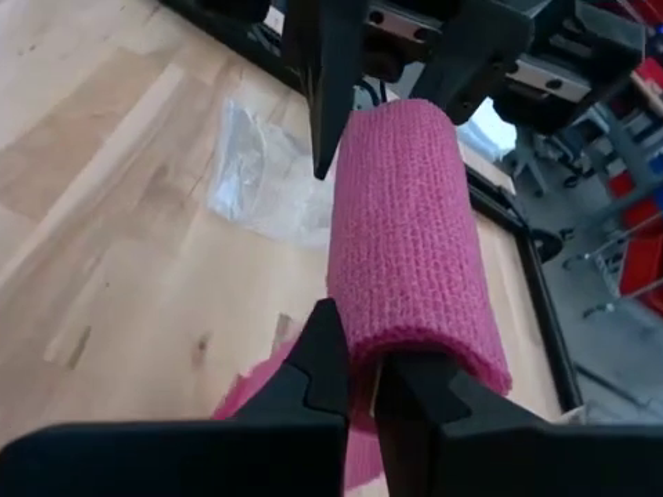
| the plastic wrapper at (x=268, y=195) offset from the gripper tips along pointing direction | 31.6 cm |
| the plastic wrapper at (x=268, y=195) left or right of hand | left |
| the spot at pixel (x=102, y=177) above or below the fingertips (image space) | above |
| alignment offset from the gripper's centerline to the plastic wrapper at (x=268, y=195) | left 5.6 cm, then down 4.5 cm |
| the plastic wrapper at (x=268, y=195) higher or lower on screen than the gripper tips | higher |
